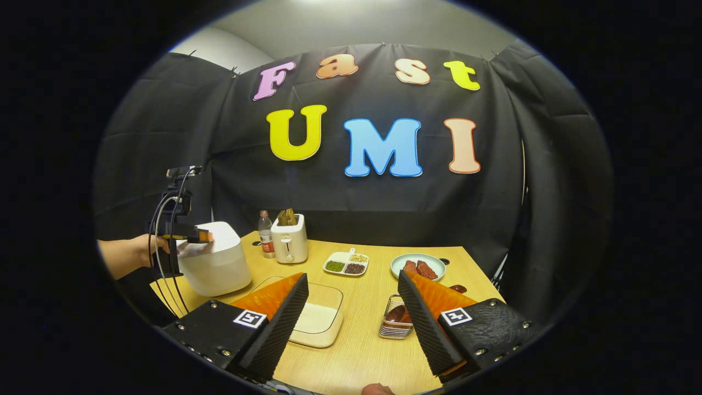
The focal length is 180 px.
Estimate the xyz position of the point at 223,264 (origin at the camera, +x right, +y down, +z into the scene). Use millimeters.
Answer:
(-339, 191, 348)

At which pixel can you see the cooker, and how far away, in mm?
(216, 263), 332 mm

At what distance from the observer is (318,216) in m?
0.821

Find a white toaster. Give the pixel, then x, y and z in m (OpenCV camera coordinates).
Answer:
[289,241], at (-0.220, 0.164, 0.580)

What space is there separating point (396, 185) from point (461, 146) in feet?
1.238

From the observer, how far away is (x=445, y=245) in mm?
734

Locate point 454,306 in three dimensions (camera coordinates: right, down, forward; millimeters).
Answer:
(62, 72, 74)

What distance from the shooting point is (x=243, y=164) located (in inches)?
33.24

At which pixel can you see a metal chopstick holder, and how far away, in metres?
(396, 324), 0.251 metres

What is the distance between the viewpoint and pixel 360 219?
789mm

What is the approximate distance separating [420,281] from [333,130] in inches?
30.60

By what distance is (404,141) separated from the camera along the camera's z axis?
0.711 meters

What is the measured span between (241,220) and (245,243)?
0.256 m

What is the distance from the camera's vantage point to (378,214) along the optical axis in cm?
77.2

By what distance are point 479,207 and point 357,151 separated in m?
0.637

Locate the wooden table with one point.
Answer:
[361, 350]

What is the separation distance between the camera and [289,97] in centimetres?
74.8

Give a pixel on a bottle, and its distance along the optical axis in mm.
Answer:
[266,234], 605 mm

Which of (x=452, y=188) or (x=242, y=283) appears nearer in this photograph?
(x=242, y=283)

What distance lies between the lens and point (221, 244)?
1.246ft

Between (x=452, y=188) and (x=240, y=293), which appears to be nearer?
(x=240, y=293)

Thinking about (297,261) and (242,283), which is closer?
(242,283)
